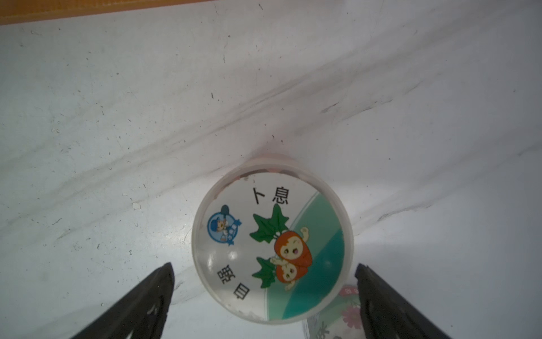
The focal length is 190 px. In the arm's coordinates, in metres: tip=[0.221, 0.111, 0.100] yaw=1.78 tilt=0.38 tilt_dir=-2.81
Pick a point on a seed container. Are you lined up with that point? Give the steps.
Seed container: pixel (273, 243)
Where the gripper would land: (264, 275)
Error right in the picture ≈ 0.004 m
Error up in the picture ≈ 0.015 m
Picture right, in the arm's axes = (cos(yaw), sin(yaw)) = (cos(1.78), sin(1.78)) = (-0.208, 0.978)
Picture up, in the arm's axes = (-sin(yaw), cos(yaw)) = (-0.978, -0.208)
Move = error right × picture right + error up × picture up = 0.004 × (-0.208, 0.978) + 0.015 × (-0.978, -0.208) = (-0.016, 0.001) m
Goal = tip + move = (0.221, 0.111) + (-0.016, 0.001) = (0.205, 0.112) m
Distance to move = √((-0.016)² + 0.001²) = 0.016 m
Lined up (within 0.02 m)? 0.016 < 0.02, so yes
